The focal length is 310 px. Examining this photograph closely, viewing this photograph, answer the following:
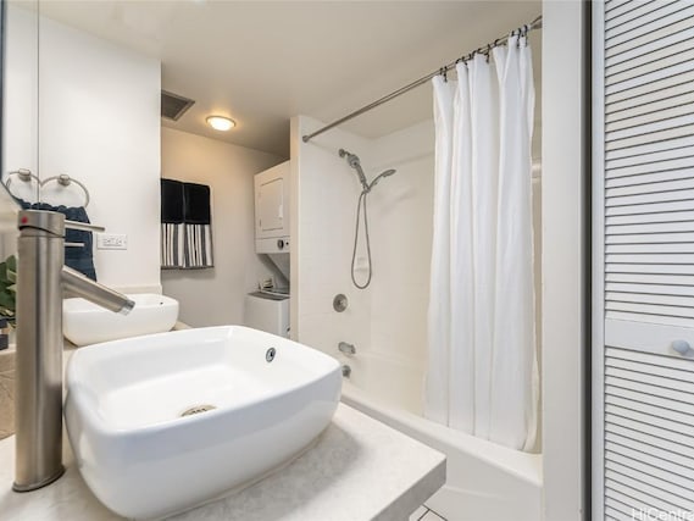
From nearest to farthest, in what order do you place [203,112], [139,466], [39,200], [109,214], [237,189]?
[139,466]
[39,200]
[109,214]
[203,112]
[237,189]

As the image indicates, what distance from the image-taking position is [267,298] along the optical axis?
98.3 inches

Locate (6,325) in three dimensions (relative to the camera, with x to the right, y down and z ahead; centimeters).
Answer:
(-56, 11, 50)

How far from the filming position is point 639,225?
862mm

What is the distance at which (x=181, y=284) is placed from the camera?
7.90 ft

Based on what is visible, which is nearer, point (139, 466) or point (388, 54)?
point (139, 466)

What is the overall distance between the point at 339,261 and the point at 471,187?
1236 mm

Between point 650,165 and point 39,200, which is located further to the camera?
point 39,200

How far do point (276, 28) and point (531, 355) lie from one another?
70.5 inches

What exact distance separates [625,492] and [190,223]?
263cm

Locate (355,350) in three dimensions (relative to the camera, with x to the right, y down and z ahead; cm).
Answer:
(7, 72, 245)

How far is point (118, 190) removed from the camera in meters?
1.47

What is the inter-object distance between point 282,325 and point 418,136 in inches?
68.9

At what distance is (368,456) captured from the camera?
0.47 meters

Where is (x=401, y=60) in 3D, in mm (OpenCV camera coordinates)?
(287, -1049, 1619)

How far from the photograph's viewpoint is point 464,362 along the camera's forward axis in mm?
1384

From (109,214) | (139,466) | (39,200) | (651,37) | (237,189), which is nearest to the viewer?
(139,466)

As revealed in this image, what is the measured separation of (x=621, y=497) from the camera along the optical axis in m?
0.88

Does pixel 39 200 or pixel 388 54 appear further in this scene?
pixel 388 54

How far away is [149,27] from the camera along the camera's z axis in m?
1.37

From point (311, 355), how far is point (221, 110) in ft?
6.82

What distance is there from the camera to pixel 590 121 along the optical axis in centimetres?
96

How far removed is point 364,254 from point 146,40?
6.11 ft
